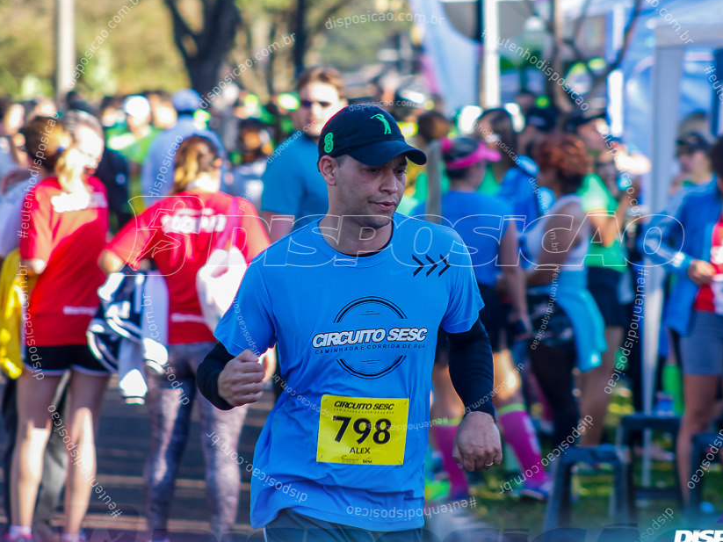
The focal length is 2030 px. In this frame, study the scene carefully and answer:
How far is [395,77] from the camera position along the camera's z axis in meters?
43.2

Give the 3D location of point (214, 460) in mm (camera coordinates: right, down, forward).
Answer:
(-611, 790, 8481)

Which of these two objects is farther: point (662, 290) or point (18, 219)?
point (662, 290)

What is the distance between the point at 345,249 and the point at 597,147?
928 cm

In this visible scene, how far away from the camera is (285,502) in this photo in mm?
5189

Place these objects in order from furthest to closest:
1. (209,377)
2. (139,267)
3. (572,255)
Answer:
(572,255) → (139,267) → (209,377)

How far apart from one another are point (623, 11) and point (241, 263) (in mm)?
14051

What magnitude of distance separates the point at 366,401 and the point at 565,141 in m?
5.80

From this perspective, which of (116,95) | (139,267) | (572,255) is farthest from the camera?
(116,95)

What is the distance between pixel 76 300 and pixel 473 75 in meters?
13.8

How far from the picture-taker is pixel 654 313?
1094 centimetres

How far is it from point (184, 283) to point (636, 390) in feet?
17.1

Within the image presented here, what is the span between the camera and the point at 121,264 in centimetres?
820

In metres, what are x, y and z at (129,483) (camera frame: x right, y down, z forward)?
(-1.27, 1.17, 11.20)

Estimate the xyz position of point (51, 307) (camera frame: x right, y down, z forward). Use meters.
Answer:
(-1.31, 0.16, 8.61)

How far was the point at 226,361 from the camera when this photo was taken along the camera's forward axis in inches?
206

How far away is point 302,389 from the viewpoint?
5242mm

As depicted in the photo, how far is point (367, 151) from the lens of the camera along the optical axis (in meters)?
5.11

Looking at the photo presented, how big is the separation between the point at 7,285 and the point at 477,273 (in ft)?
9.35

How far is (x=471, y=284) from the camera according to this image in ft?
17.9

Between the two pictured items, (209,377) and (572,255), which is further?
(572,255)

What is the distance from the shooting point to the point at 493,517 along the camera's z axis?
10.4m
